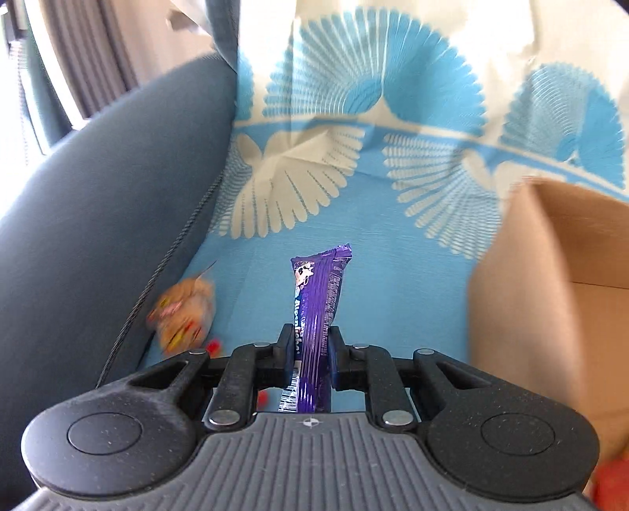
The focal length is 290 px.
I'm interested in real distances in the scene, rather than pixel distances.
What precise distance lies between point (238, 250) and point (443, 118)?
0.282 metres

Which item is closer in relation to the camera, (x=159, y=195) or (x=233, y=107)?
(x=159, y=195)

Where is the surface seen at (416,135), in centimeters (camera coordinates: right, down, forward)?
(12.4, -15.2, 31.1)

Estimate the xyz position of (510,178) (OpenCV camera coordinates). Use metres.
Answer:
(0.249, -0.106, 0.296)

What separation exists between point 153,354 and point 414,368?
0.812ft

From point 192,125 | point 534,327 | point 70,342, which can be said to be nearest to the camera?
point 534,327

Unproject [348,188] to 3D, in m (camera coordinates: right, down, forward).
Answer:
(0.041, -0.082, 0.313)

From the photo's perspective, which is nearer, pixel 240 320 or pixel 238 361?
pixel 238 361

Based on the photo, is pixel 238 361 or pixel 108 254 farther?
pixel 108 254

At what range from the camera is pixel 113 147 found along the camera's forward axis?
21.0 cm

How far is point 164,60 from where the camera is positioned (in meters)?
0.569

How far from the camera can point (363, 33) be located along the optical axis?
265mm

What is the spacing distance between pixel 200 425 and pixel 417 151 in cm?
34.4

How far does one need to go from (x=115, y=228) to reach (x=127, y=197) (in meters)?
0.030

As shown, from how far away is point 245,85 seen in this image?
0.330m

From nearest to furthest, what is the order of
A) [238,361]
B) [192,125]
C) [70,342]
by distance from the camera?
[238,361] → [70,342] → [192,125]

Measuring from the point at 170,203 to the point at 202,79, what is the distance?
0.643 ft

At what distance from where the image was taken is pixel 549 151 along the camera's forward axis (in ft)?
0.911

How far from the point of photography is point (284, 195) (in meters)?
0.307

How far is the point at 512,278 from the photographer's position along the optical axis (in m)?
0.155

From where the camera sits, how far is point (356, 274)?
0.887 ft

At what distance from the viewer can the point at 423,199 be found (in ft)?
1.026

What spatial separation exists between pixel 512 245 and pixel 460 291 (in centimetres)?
10.1
